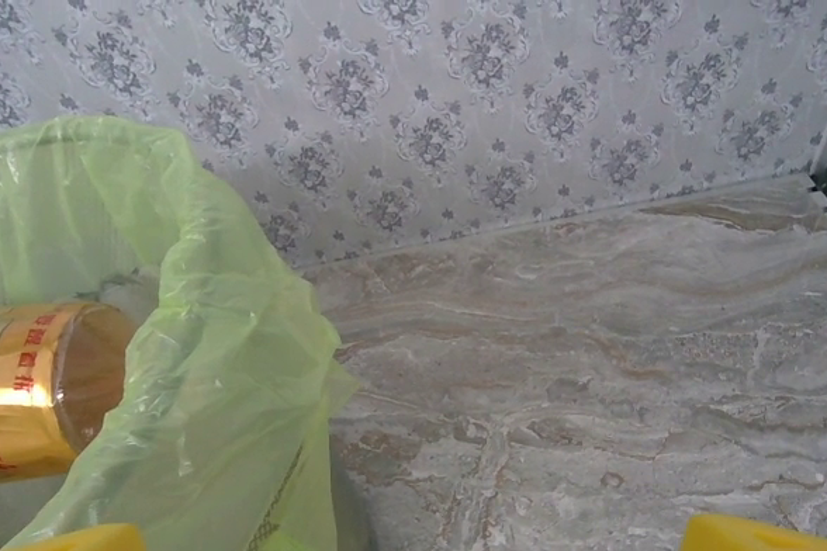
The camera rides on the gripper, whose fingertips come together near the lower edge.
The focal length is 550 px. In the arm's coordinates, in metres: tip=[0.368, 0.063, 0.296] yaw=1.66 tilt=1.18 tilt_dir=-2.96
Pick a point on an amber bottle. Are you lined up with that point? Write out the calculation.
Amber bottle: at (26, 394)
Where the gripper would land if lowered straight down: below the picture
Gap right in the picture ≈ -0.143 m
Gap up in the picture ≈ 0.076 m
Picture right, in the arm's axes = (cos(yaw), sin(yaw)) = (cos(1.66), sin(1.66)) = (-0.089, 0.996)
Picture up, in the arm's axes = (-sin(yaw), cos(yaw)) = (-0.996, -0.089)
Move = gap right · picture right + gap up · picture up = -0.143 · (-0.089, 0.996) + 0.076 · (-0.996, -0.089) = (-0.063, -0.149) m
Target = tip + move = (0.368, 0.063) + (-0.063, -0.149) = (0.305, -0.086) m
Distance to move = √((-0.063)² + (-0.149)²) = 0.162 m
Lined up (within 0.02 m)? 0.162 ≥ 0.02, so no
